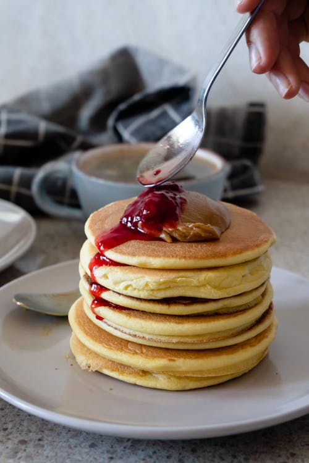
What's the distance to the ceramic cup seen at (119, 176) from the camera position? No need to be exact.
It's 69 cm away.
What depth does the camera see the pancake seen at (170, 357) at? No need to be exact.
That's 46 cm.
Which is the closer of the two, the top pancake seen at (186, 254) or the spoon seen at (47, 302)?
The top pancake is closer to the camera.
